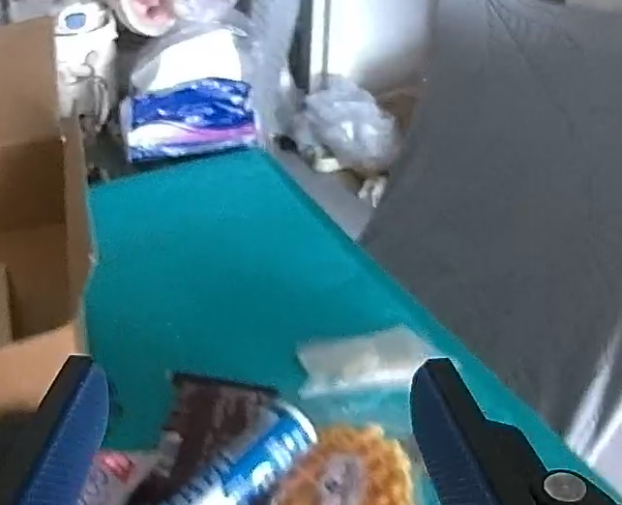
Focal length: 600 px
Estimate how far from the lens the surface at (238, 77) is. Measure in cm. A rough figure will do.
64 cm

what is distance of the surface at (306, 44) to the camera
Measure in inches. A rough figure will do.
85 in

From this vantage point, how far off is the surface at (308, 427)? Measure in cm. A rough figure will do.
28 cm

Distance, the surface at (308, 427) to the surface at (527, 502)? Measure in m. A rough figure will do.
0.21 m

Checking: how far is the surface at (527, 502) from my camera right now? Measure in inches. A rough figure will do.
3 in

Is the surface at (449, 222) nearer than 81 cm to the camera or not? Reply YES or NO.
YES

